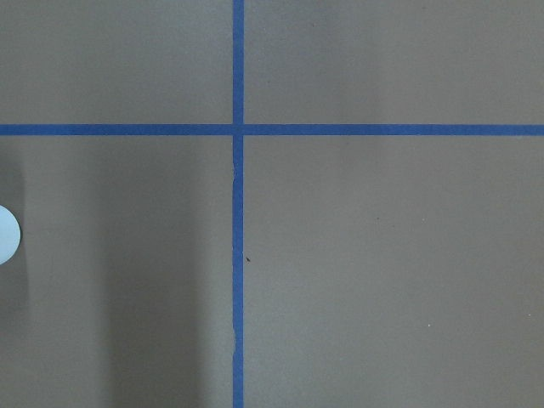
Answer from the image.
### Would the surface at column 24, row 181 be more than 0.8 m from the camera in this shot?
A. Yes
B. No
B

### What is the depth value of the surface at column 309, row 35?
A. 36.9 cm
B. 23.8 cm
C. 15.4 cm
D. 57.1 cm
A

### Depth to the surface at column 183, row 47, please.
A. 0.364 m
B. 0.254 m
A

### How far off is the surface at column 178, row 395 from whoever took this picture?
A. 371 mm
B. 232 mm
A

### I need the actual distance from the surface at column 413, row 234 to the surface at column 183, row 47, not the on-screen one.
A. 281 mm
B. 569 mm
A

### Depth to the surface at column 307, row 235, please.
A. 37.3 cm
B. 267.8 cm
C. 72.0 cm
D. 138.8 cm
A

